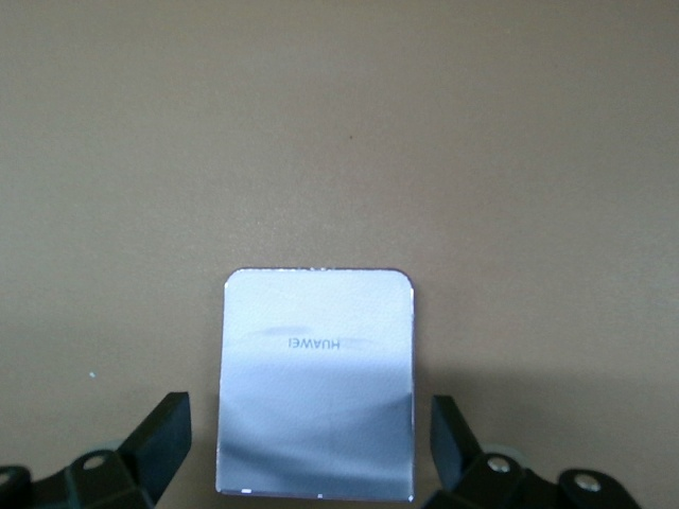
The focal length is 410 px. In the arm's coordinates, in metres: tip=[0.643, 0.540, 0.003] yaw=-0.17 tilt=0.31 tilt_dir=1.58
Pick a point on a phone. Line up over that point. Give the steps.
Phone: pixel (315, 383)
Spot straight below the gripper: (315, 405)
Error right in the image ≈ 0.001 m
Error up in the image ≈ 0.009 m
Image right, in the arm's axes = (cos(yaw), sin(yaw)) = (cos(-0.17), sin(-0.17)) = (0.986, -0.169)
Image up, in the arm's axes = (-sin(yaw), cos(yaw)) = (0.169, 0.986)
Move = error right × image right + error up × image up = 0.001 × (0.986, -0.169) + 0.009 × (0.169, 0.986) = (0.003, 0.009) m
New position = tip + move = (0.643, 0.540) + (0.003, 0.009) = (0.646, 0.549) m
Distance to move = √(0.003² + 0.009²) = 0.009 m
Already lined up (within 0.02 m)? 0.009 < 0.02, so yes
